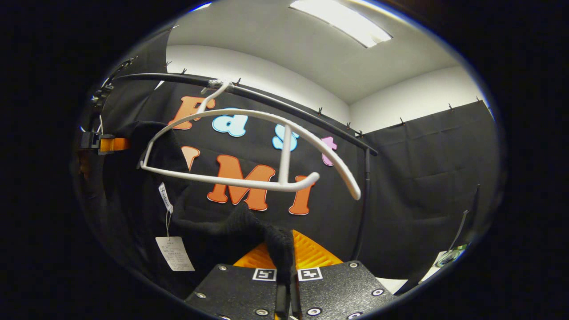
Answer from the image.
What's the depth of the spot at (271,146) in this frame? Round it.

Approximately 42 inches.

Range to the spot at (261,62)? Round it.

Maybe 69 inches.

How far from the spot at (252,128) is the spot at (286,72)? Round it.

They're about 68 inches apart.

